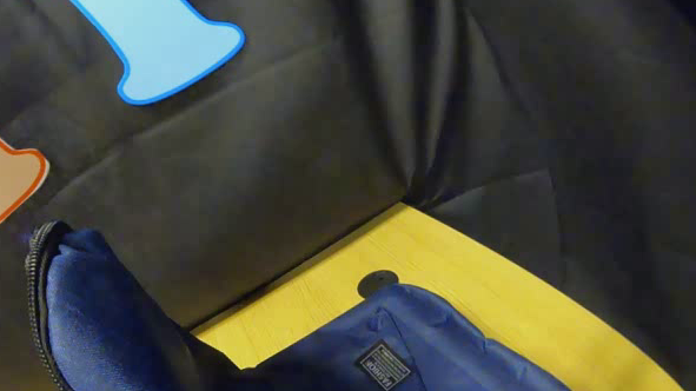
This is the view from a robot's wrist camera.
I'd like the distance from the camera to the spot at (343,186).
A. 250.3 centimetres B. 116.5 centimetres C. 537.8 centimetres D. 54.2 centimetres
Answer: D
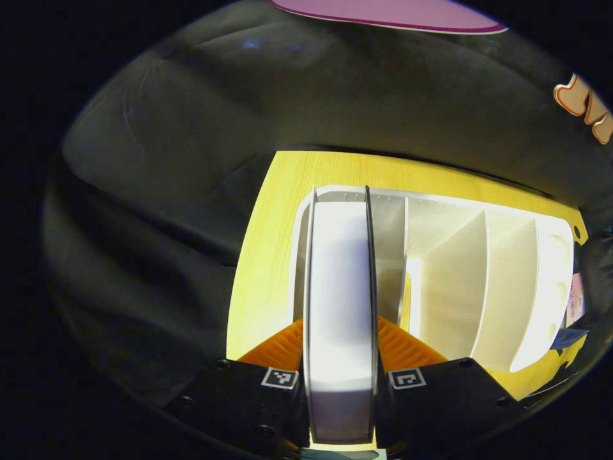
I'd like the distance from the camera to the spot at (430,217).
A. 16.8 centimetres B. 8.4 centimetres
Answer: A
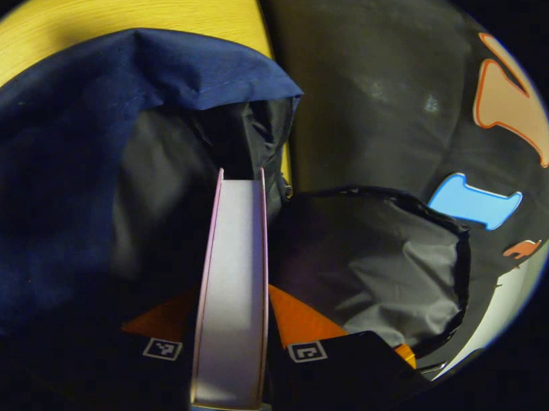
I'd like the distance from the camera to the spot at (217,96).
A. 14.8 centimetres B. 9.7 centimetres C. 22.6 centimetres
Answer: B
